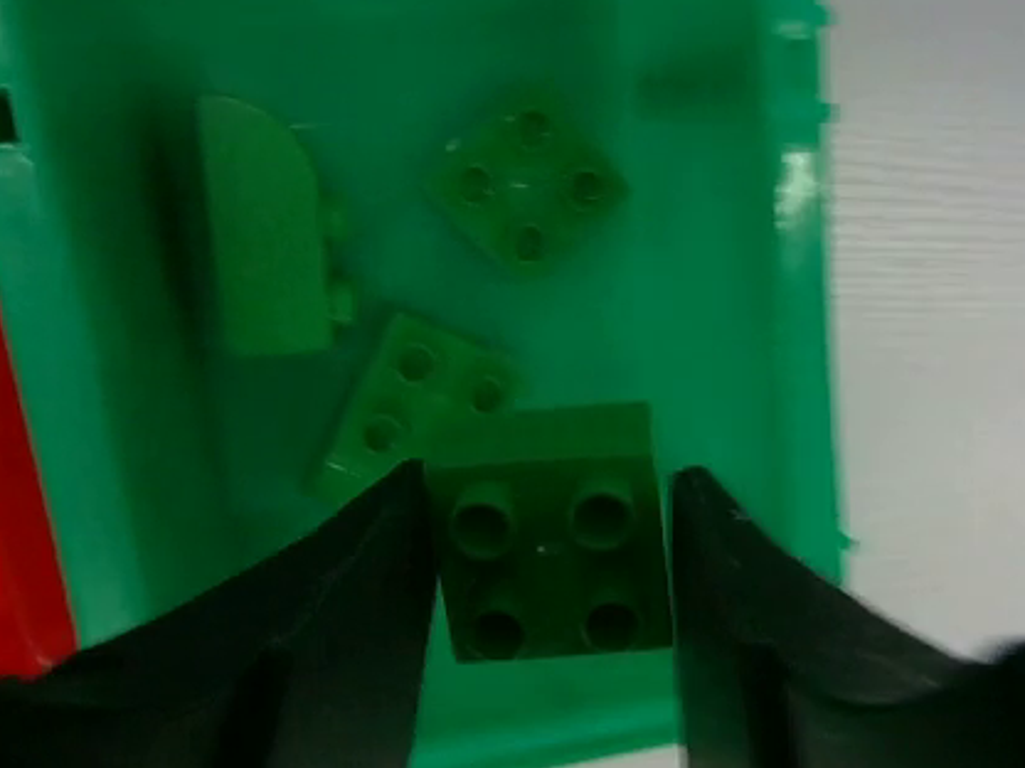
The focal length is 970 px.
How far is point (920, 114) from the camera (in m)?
0.234
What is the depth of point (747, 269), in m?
0.158
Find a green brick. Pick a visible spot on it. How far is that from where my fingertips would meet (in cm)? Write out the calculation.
Where the fingertips would meet: pixel (548, 484), depth ≈ 14.9 cm
Green brick: pixel (540, 496), depth ≈ 13.0 cm
Forward = object depth - fingertip depth = 13.0 - 14.9 = -1.9 cm
Right of the fingertips ≈ 0.0 cm
Down from the fingertips ≈ -0.1 cm
Straight-line distance = sqrt(forward^2 + right^2 + down^2) = sqrt((-1.9)^2 + 0.0^2 + (-0.1)^2) = 1.9 cm
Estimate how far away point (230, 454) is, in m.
0.206
